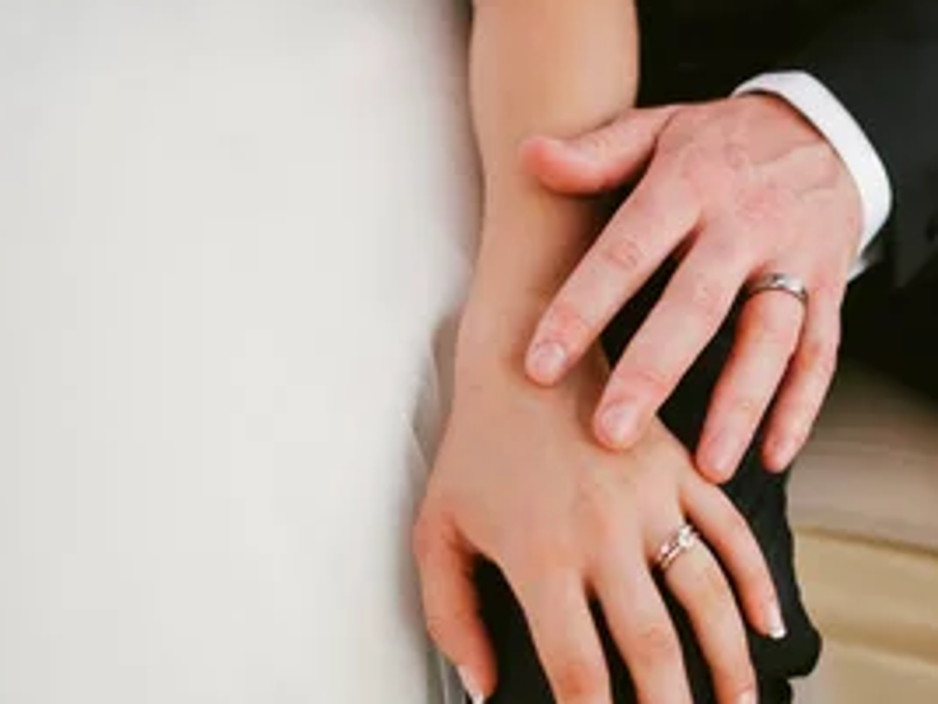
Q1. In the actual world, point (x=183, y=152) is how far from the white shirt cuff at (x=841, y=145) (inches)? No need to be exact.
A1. ~9 in

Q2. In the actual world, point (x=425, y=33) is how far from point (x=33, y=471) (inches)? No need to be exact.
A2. ~9 in

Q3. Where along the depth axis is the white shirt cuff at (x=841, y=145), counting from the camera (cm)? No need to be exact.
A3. ~71 cm

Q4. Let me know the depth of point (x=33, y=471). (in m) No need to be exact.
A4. ~0.61 m

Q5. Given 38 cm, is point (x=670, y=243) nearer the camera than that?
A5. nope

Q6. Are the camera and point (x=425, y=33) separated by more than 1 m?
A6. nope

